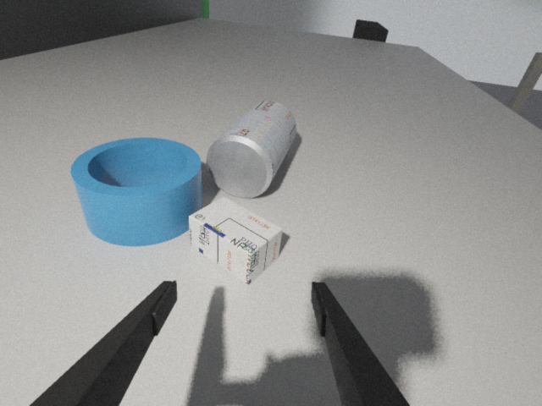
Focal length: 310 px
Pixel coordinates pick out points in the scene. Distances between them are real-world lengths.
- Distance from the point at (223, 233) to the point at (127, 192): 2.9 in
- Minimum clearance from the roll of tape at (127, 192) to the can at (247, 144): 0.5 in
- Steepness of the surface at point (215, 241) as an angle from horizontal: 90 deg
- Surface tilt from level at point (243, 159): 90 deg
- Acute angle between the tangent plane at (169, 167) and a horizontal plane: 90 deg
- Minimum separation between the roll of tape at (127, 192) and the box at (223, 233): 0.6 in
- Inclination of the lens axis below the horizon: 35 deg
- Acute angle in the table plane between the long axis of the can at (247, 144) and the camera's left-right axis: 75 deg
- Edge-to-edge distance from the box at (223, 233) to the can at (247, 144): 1.6 in
